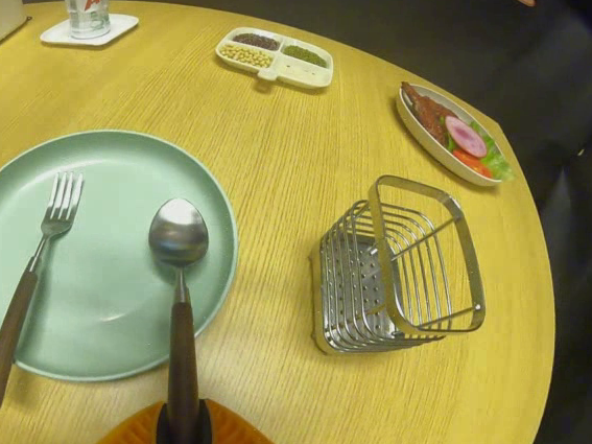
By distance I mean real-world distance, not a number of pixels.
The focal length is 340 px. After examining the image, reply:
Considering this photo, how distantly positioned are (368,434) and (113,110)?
0.41m

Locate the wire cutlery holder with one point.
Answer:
[399,263]

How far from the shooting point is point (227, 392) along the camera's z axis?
0.19 metres

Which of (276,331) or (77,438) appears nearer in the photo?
(77,438)

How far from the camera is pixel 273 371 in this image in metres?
0.21

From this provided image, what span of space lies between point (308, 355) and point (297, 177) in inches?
7.01

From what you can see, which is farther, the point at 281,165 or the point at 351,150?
the point at 351,150

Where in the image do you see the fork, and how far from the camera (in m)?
(33, 279), 0.165 m

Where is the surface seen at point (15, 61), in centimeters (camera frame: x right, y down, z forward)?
(-36.0, -29.8, 32.0)

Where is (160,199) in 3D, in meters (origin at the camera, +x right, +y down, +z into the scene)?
(-0.104, -0.022, 0.252)

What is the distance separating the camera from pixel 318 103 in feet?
1.34

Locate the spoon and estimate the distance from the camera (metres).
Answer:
[179,238], 0.206 metres

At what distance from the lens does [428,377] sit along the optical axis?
0.25 meters

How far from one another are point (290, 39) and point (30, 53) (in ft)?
1.30

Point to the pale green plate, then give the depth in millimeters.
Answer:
[117,321], 190 millimeters

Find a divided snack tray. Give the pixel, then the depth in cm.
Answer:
[276,56], 42.5 cm

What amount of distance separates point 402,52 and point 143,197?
609mm

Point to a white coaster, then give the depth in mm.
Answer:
[118,27], 401 mm

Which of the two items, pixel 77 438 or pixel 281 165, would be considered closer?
pixel 77 438

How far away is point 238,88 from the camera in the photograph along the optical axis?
1.252 feet

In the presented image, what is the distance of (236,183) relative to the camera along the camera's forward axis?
29.0cm

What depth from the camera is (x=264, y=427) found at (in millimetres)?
186

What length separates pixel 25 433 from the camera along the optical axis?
125mm
